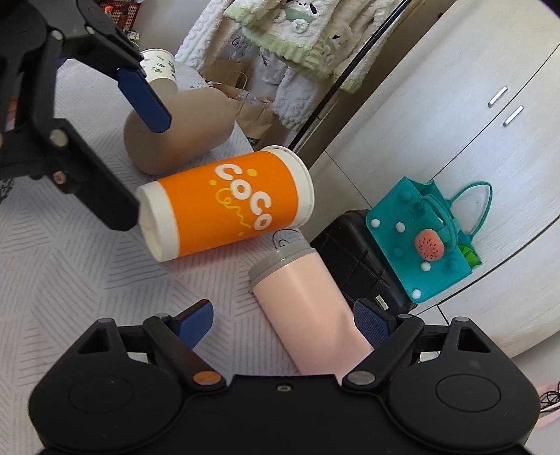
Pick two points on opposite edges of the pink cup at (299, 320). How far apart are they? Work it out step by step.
Real size ≈ 5.9 cm
Edges: (277, 334), (342, 296)
Apparent size = √((342 − 277)² + (334 − 296)²) = 75 px
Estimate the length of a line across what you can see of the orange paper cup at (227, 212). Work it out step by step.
Real size ≈ 6.4 cm
Edges: (215, 162), (235, 241)
Apparent size = √((235 − 215)² + (241 − 162)²) = 81 px
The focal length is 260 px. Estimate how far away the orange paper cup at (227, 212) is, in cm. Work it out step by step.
Depth = focal length × real size ÷ apparent size = 260 × 6.4 ÷ 81 = 20.5 cm
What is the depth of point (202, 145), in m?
0.23
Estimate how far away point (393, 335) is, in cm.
8.0
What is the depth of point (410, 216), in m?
0.59
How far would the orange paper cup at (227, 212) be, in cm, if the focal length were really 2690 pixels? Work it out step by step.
Depth = focal length × real size ÷ apparent size = 2690 × 6.4 ÷ 81 = 212.5 cm
